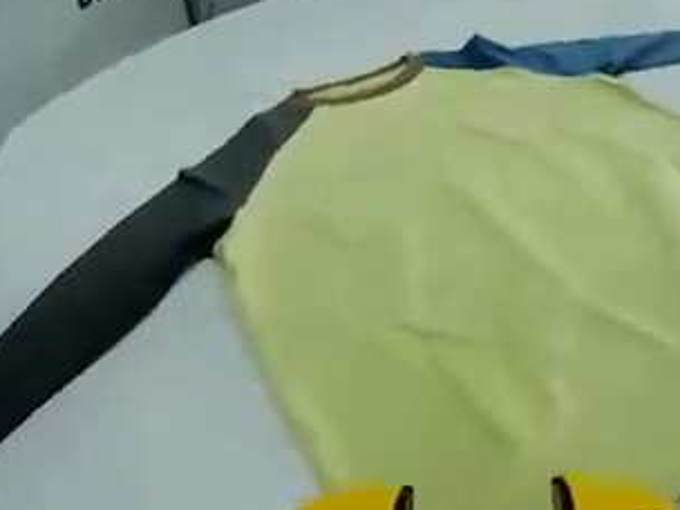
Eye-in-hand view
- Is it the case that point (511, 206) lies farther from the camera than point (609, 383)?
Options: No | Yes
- Yes
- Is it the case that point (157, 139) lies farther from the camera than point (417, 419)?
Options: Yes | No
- Yes
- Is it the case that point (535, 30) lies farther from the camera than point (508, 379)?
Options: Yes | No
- Yes
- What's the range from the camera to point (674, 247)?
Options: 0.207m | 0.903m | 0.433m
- 0.207m
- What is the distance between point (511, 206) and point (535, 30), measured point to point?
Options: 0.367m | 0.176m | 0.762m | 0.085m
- 0.367m
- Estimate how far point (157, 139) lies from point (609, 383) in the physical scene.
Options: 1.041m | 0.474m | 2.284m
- 0.474m
